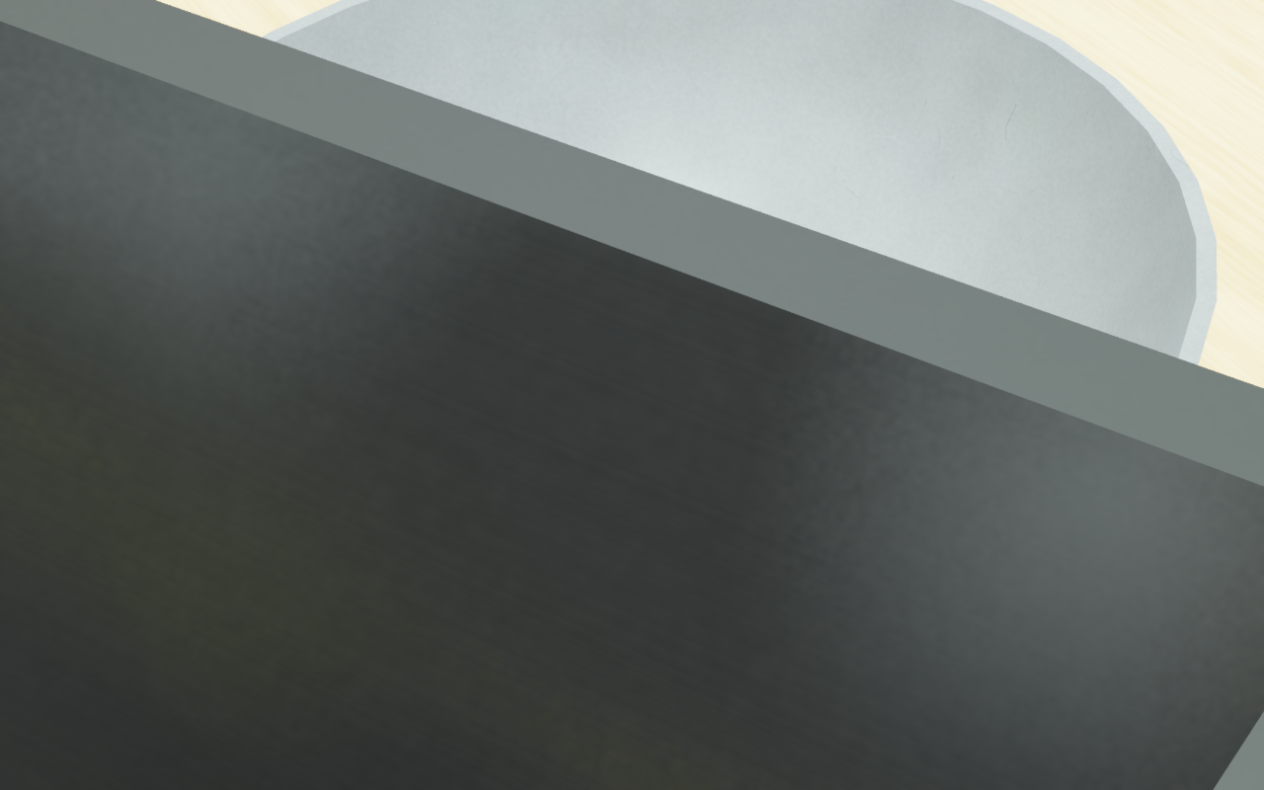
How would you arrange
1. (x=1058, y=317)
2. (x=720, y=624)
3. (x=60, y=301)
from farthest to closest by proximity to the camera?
(x=60, y=301)
(x=720, y=624)
(x=1058, y=317)

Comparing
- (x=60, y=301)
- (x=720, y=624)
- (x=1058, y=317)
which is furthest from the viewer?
(x=60, y=301)

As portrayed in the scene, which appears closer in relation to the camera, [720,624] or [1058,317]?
[1058,317]

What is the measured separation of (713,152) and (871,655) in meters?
0.271

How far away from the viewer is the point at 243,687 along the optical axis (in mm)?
271

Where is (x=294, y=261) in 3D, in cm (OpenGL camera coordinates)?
(-2.9, 1.2, -22.5)

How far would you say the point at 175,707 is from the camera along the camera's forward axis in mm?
282

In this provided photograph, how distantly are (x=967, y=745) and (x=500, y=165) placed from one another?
0.060 meters

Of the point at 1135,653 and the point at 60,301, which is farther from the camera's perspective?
the point at 60,301

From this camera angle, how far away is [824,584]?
209 mm

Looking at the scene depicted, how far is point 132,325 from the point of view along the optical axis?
0.245 metres

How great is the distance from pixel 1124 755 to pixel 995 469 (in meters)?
0.027

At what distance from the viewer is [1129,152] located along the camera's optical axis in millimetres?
424

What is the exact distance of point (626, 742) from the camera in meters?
0.237

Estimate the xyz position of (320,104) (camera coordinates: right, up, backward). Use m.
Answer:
(-0.026, 0.024, -0.218)

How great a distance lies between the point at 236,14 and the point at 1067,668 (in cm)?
39.1

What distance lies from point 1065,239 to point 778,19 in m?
0.071

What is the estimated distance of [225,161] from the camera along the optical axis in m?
0.223

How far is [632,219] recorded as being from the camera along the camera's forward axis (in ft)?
0.667

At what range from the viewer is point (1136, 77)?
526mm

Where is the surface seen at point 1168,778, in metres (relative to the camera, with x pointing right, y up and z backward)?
(0.041, -0.029, -0.199)

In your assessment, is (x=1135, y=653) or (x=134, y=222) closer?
(x=1135, y=653)

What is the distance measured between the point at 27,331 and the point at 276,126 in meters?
0.052
